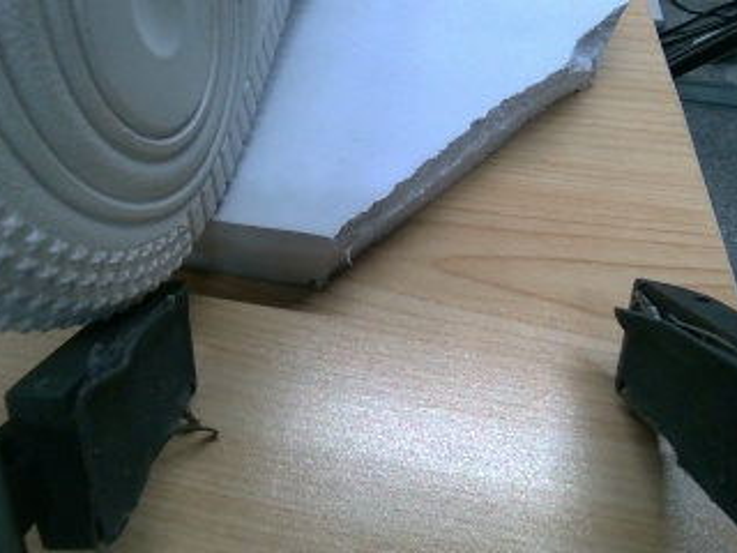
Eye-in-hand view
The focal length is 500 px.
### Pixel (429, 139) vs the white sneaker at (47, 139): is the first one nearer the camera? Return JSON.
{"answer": false}

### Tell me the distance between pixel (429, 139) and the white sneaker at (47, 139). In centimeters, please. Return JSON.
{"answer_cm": 8.4}

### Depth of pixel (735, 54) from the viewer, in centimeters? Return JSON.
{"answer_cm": 120.7}

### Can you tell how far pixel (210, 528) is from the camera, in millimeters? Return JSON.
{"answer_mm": 92}

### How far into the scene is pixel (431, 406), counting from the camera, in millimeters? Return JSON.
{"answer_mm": 105}

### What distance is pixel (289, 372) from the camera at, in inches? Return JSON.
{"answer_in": 4.3}

